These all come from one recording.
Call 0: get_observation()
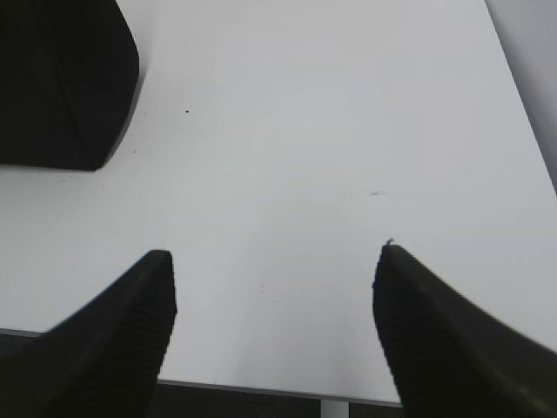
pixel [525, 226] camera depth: 41.5 centimeters
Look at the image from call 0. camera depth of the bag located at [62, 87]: 35.9 centimeters
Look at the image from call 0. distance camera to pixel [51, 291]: 35.3 centimeters
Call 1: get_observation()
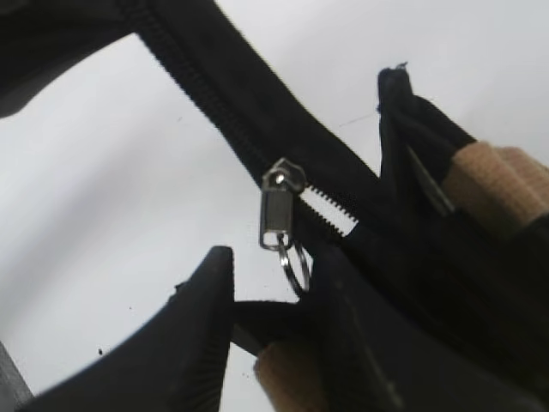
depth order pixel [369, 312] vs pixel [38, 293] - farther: Pixel [38, 293]
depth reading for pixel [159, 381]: 6.1 centimeters
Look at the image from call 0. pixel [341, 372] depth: 33.0 centimeters
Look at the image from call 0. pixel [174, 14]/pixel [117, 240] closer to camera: Pixel [117, 240]
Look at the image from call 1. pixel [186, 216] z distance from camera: 35.6 centimeters
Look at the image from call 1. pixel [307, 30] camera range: 36.6 centimeters
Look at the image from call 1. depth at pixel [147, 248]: 36.1 centimeters
